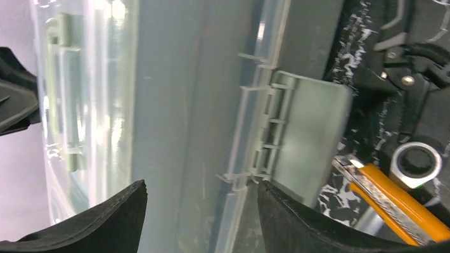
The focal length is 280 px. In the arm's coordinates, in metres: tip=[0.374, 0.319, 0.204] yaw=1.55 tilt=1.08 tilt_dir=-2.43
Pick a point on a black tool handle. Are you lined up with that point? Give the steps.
Black tool handle: pixel (393, 30)
Going straight down, the gripper lands at: (286, 160)
Error right in the picture ≈ 0.035 m
Error up in the picture ≈ 0.101 m
Picture right, in the arm's axes = (cos(yaw), sin(yaw)) = (cos(1.55), sin(1.55)) = (0.021, 1.000)
Picture up, in the arm's axes = (-sin(yaw), cos(yaw)) = (-1.000, 0.021)
Move = error right * picture right + error up * picture up = 0.035 * (0.021, 1.000) + 0.101 * (-1.000, 0.021) = (-0.100, 0.037) m
New position = tip + move = (0.374, 0.319) + (-0.100, 0.037) = (0.274, 0.356) m
Distance to move = sqrt((-0.100)^2 + 0.037^2) = 0.107 m
Lined up (within 0.02 m)? 0.107 >= 0.02, so no
